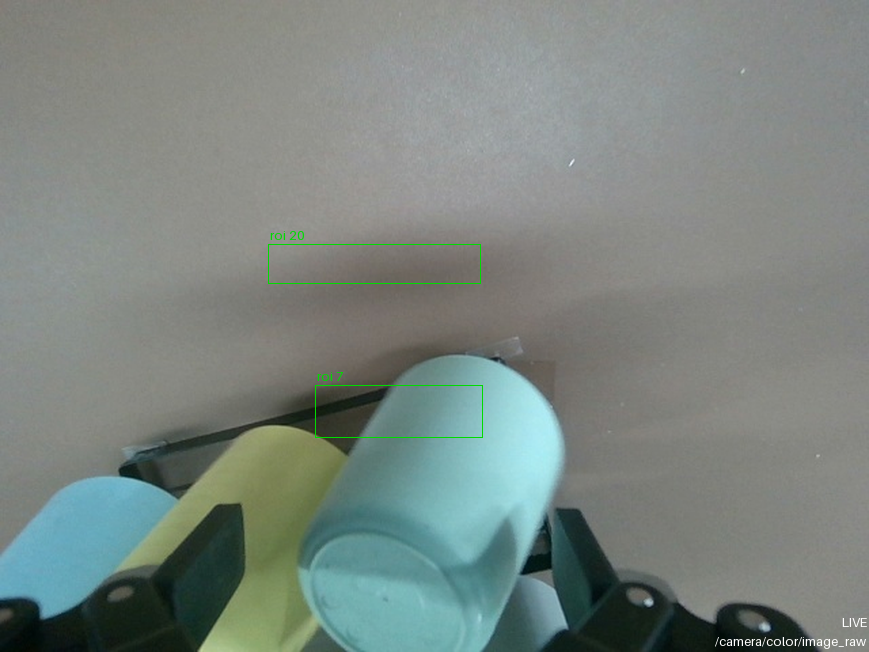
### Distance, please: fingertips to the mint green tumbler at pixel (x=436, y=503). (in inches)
1.1 in

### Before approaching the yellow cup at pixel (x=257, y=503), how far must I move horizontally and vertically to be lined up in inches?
1.9 in left and 0.0 in up

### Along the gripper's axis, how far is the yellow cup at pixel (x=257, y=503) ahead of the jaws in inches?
0.4 in

